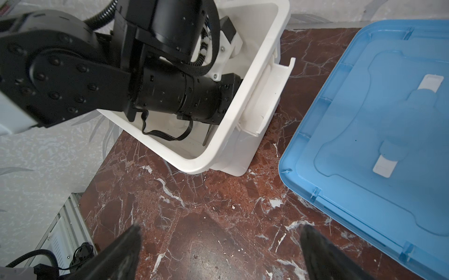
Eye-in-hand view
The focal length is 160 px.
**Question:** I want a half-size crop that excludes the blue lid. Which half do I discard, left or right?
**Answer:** right

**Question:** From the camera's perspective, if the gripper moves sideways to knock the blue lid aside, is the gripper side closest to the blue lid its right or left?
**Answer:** right

